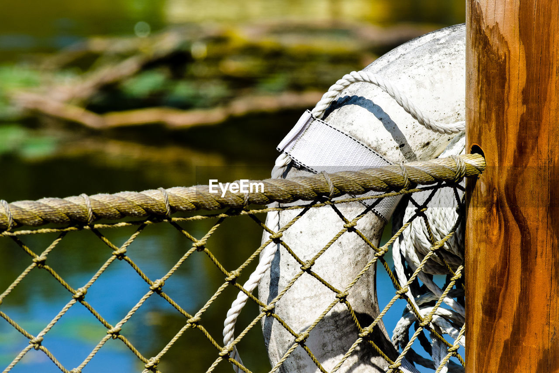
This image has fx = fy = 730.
Input: width of the life ring fabric strap near (333, 153)? A rough figure will do.
Output: That'd be about 5 centimeters.
Input: What's the depth to the life ring fabric strap near (333, 153)? A rough figure will do.
Output: Roughly 69 centimeters from the viewpoint.
